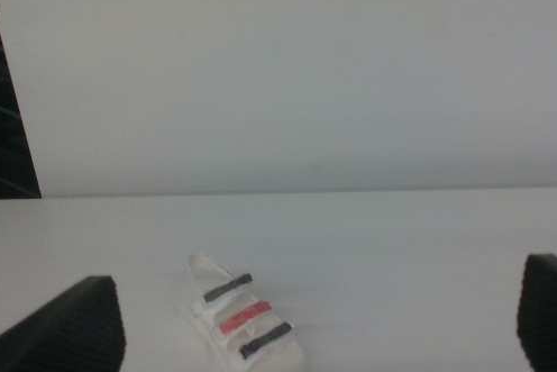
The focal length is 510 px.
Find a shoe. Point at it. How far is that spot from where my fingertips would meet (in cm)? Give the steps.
Where the fingertips would meet: at (320, 303), depth ≈ 11.9 cm
Shoe: at (243, 325), depth ≈ 33.3 cm
Forward = object depth − fingertip depth = 33.3 − 11.9 = 21.4 cm
Right of the fingertips ≈ -4.4 cm
Down from the fingertips ≈ 6.6 cm
Straight-line distance = √(forward² + right² + down²) = √(21.4² + (-4.4)² + 6.6²) = 22.8 cm
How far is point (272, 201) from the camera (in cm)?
59.2
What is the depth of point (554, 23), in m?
0.594
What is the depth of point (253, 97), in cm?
61.5
